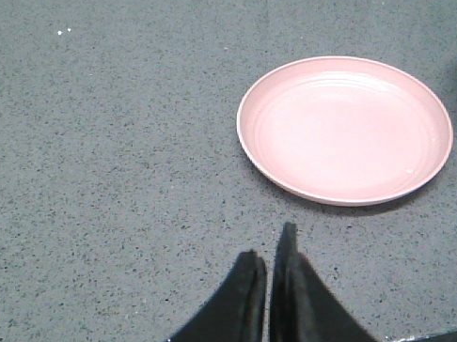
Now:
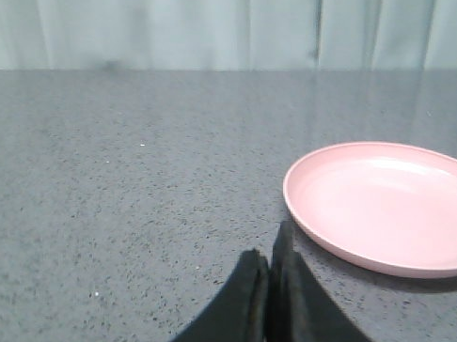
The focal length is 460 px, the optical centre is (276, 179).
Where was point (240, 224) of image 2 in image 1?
[199, 162]
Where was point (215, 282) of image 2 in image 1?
[183, 227]
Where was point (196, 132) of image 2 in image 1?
[143, 52]
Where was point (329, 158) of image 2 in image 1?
[280, 79]
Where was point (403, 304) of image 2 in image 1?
[346, 229]
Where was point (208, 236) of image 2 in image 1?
[171, 179]
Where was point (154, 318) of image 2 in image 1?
[134, 269]
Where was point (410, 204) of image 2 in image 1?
[357, 122]
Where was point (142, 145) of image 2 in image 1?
[90, 74]
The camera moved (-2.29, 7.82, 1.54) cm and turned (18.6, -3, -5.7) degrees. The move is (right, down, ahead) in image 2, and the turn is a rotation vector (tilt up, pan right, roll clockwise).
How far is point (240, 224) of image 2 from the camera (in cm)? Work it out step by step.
Match in image 1: (199, 162)
Lens distortion: small
Without the rotation = (199, 162) rotated by (-18.6, 3, 5.7) degrees = (216, 308)
Disparity in y = 308 - 224 = 84 px
Pixels from centre = 308 - 179 = 129 px
Depth = (focal length · move down - pixels from centre · move ahead) / disparity = (460 · 7.82 - 129 · 1.54) / 84 = (3597.2 - 198.66) / 84 = 3398.54 / 84 = 40.5 cm
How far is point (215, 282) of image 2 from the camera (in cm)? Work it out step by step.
Match in image 1: (183, 227)
Lens distortion: small
Without the rotation = (183, 227) rotated by (-18.6, 3, 5.7) degrees = (188, 378)
Disparity in y = 378 - 282 = 96 px
Pixels from centre = 378 - 179 = 199 px
Depth = (focal length · move down - pixels from centre · move ahead) / disparity = (460 · 7.82 - 199 · 1.54) / 96 = (3597.2 - 306.46) / 96 = 3290.74 / 96 = 34.3 cm
